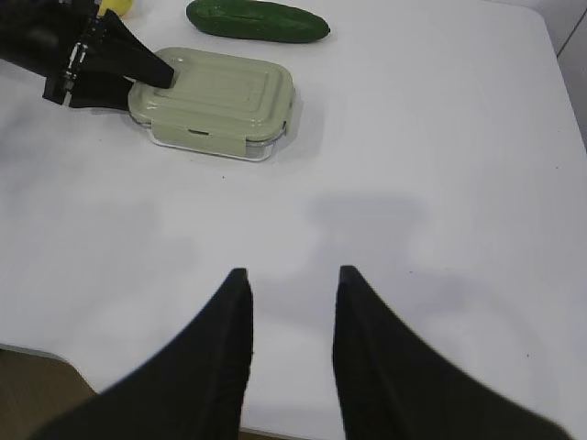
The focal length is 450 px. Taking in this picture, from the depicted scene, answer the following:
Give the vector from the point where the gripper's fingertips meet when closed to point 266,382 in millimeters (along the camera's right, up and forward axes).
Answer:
(-20, -104, 205)

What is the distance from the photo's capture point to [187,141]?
0.429 m

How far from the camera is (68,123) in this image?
0.462 meters

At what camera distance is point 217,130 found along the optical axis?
40.9 centimetres

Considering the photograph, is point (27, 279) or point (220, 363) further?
point (27, 279)

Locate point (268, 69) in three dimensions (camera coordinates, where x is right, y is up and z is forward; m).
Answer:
(-0.027, 0.134, 0.450)

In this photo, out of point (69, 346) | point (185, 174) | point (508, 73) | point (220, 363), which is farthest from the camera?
point (508, 73)

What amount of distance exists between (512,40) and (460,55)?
0.085 metres

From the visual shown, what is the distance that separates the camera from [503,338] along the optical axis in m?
0.357

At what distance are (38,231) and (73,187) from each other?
0.167ft

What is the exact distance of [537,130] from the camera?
1.642 feet

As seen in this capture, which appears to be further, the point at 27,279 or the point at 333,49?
the point at 333,49

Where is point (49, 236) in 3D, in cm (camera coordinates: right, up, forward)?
(-20.8, -2.9, 38.5)

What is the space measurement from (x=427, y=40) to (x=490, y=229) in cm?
28.8

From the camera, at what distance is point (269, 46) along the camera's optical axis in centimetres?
55.8

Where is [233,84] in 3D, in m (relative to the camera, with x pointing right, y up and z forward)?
(-0.060, 0.114, 0.434)

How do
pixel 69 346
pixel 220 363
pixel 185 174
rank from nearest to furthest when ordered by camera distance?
pixel 220 363
pixel 69 346
pixel 185 174

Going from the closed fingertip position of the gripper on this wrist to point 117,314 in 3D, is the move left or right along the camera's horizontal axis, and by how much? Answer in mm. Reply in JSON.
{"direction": "left", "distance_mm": 136}

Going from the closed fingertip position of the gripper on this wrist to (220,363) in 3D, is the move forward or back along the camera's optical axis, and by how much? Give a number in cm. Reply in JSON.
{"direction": "back", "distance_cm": 4.5}

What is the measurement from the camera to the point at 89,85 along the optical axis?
0.413 m

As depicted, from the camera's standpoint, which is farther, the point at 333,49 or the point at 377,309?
the point at 333,49

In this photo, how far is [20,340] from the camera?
0.333 metres

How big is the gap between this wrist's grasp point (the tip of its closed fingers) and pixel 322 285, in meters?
0.258

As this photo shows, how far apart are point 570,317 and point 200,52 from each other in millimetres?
413

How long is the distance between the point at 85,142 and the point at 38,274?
144 mm

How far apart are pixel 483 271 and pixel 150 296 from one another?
11.02 inches

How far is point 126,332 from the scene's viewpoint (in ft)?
1.121
